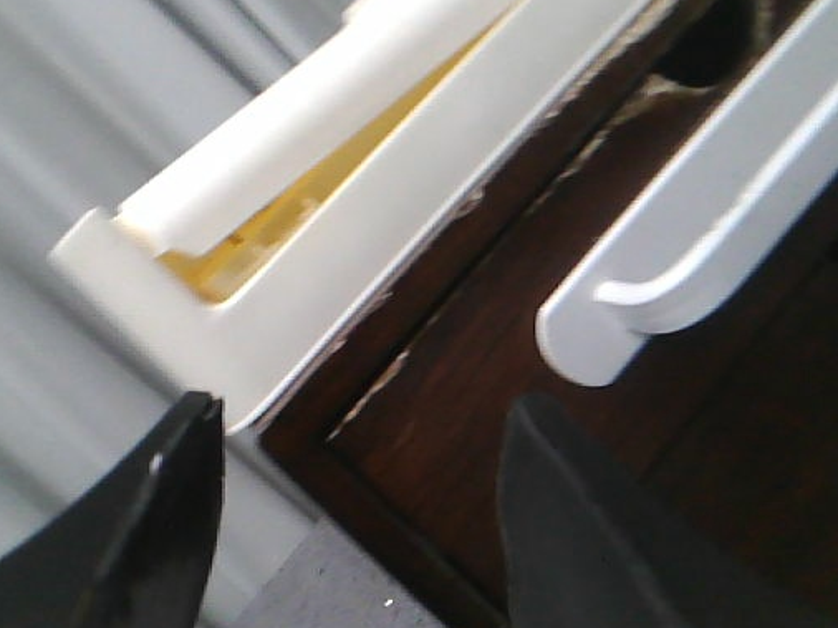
gripper pushed 50 mm where it points... still short of the drawer at (477, 401)? Yes or no?
Yes

How far should the end effector advance along its axis to be level with the white tray at (330, 302) in mm? Reply in plain English.
The axial distance from the jaws to the white tray at (330, 302) is 102 mm.

how far left-right is the white tray at (330, 302) relative to the hand
(in mm) Reply in plain English.
The arm's lateral step to align the jaws with the white tray at (330, 302) is 7 mm to the left.

With respect to the gripper, is the drawer at (477, 401) located on the left or on the right? Reply in plain English.
The drawer at (477, 401) is positioned to the gripper's right.

